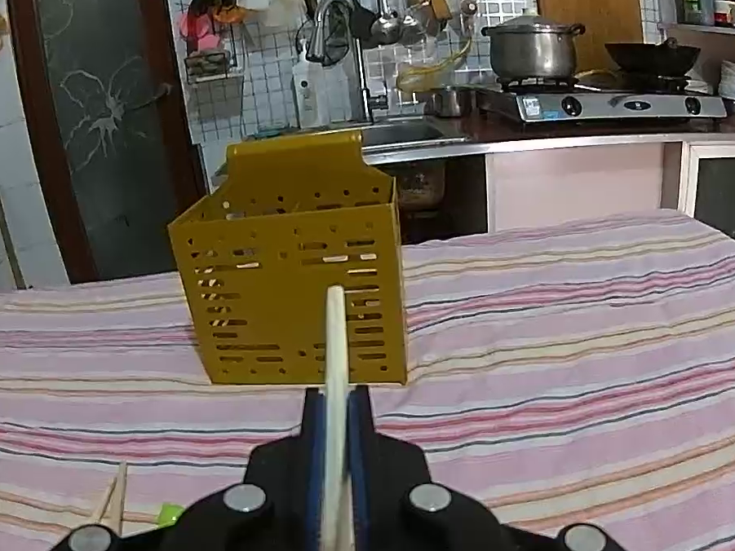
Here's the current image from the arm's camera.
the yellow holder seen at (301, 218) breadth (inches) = 5.9
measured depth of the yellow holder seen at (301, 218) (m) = 0.311
